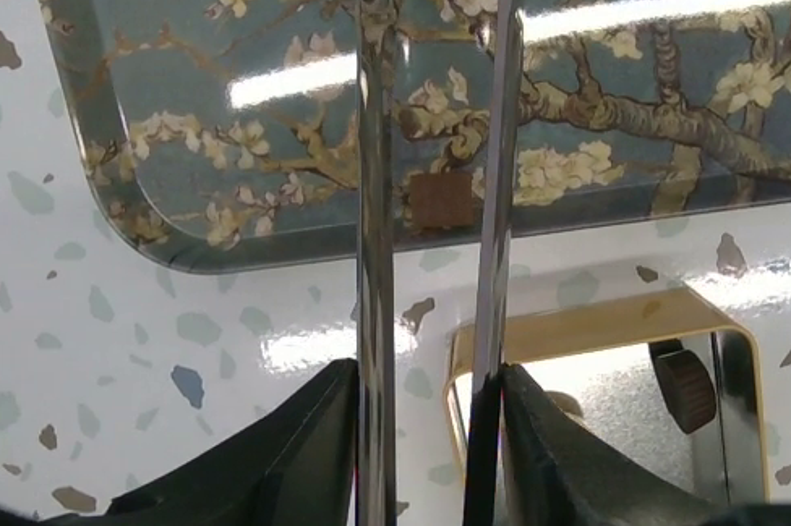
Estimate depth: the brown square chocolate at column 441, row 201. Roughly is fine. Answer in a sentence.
The distance from the camera to the brown square chocolate at column 441, row 201 is 9 inches.
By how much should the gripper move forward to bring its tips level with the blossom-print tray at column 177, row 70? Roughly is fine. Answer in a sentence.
In the gripper's forward direction, the gap from the tips to the blossom-print tray measures 6 inches.
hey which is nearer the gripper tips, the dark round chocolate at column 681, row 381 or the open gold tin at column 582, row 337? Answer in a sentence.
Looking at the dark round chocolate at column 681, row 381 and the open gold tin, the one closer to the robot's fingers is the open gold tin.
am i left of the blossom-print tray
no
